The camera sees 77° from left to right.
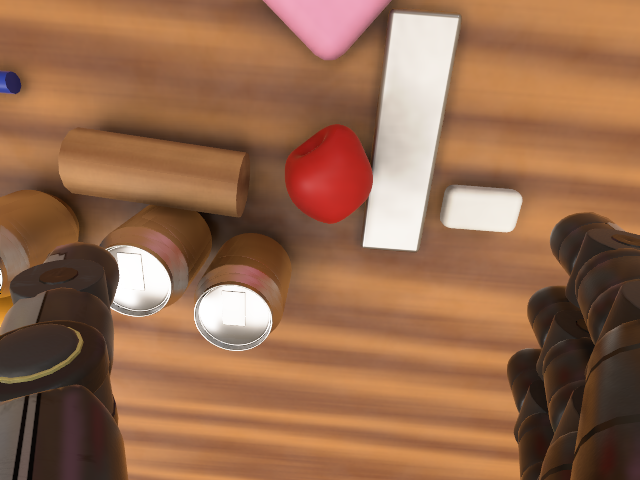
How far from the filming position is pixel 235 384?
36.6 centimetres

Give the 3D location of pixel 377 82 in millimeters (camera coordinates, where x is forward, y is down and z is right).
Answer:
(263, -103, 38)

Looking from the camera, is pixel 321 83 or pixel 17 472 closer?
pixel 17 472

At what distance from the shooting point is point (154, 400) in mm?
377

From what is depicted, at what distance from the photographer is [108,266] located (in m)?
0.15

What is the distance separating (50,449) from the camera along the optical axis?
71 millimetres

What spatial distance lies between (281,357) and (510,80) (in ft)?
0.90

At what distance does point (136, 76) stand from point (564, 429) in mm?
292

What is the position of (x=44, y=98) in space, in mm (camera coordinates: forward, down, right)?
(273, -96, -188)

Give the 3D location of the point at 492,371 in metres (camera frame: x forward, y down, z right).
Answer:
(0.351, 0.115, 0.151)

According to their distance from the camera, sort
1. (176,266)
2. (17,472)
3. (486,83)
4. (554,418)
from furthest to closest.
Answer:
(486,83) → (176,266) → (554,418) → (17,472)

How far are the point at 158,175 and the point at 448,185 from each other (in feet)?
0.64

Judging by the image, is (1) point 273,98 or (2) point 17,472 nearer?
(2) point 17,472

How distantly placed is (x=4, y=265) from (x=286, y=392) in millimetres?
239

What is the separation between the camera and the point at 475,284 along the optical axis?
1.044 feet

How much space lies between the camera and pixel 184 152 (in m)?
0.25

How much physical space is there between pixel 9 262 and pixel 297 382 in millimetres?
236

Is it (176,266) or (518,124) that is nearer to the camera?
(176,266)

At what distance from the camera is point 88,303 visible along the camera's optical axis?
0.12 meters

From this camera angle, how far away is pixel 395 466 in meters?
0.40

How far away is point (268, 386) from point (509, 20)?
336 mm

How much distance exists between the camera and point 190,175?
247 millimetres

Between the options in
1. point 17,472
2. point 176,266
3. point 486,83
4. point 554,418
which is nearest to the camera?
point 17,472
